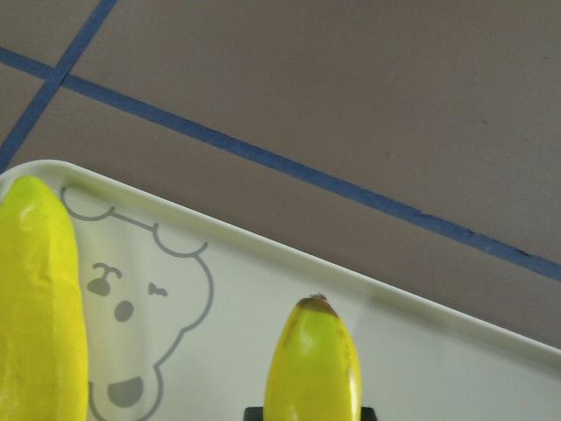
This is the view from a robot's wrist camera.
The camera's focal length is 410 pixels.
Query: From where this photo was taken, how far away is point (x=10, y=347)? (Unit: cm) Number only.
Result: 17.3
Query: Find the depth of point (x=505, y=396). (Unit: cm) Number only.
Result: 21.0
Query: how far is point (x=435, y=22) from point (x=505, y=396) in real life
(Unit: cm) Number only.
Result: 24.1
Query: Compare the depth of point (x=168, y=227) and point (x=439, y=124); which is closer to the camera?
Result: point (x=168, y=227)
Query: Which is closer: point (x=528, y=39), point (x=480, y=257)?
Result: point (x=480, y=257)
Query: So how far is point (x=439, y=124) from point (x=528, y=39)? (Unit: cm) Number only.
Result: 10.5
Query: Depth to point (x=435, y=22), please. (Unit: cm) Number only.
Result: 28.6
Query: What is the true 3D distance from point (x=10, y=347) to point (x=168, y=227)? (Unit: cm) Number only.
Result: 8.9
